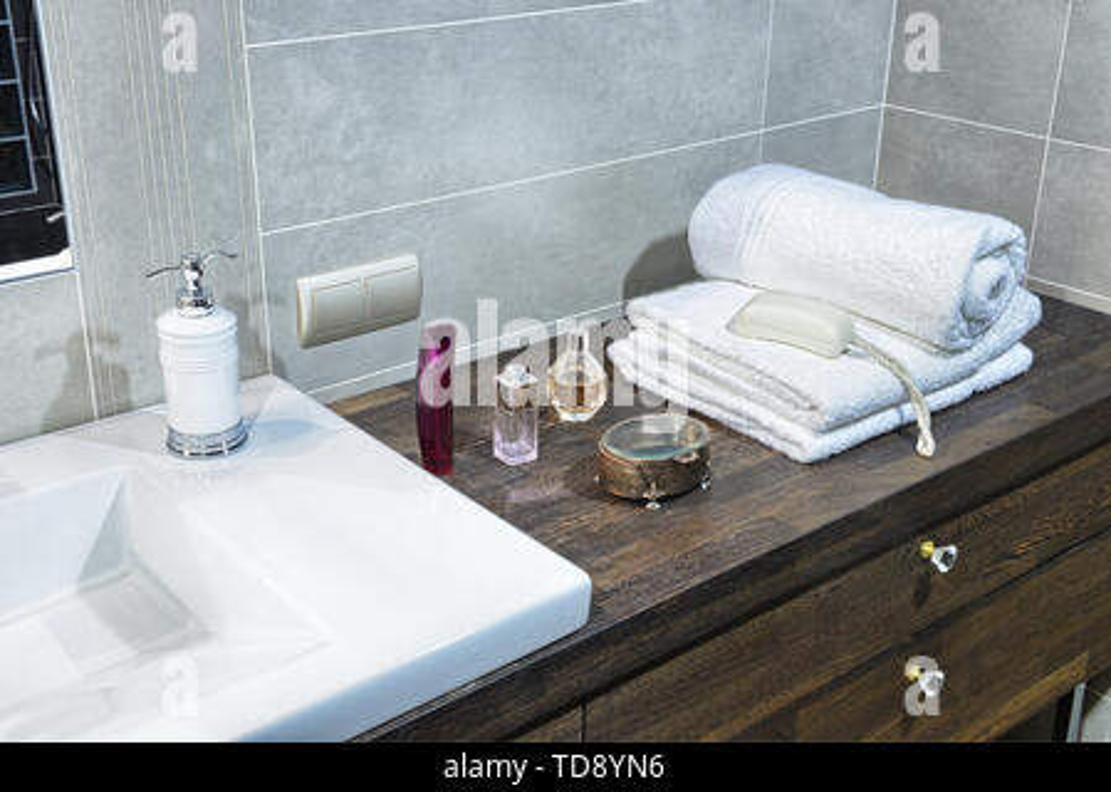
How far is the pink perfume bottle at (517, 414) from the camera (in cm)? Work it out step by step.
Opposite edges: (515, 361), (515, 466)
Actual size: about 10.2 cm
Size in the image = 466 - 361 = 105 px
Focal length: about 1290 px
Distance = focal length * actual size / size in the image = 1290 * 10.2 / 105 = 125.3 cm
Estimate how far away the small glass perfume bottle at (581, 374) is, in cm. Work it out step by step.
Opposite edges: (577, 327), (577, 423)
Actual size: about 10.0 cm
Size in the image = 423 - 327 = 96 px
Distance = focal length * actual size / size in the image = 1290 * 10.0 / 96 = 134.4 cm
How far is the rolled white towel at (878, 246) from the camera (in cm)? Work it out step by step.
Opposite edges: (692, 216), (1015, 295)
Actual size: about 35.4 cm
Size in the image = sqrt((1015 - 692)^2 + (295 - 216)^2) = 333 px
Distance = focal length * actual size / size in the image = 1290 * 35.4 / 333 = 137.1 cm
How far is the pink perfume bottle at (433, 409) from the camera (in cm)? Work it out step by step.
Opposite edges: (436, 323), (436, 475)
Actual size: about 14.4 cm
Size in the image = 475 - 323 = 152 px
Distance = focal length * actual size / size in the image = 1290 * 14.4 / 152 = 122.2 cm
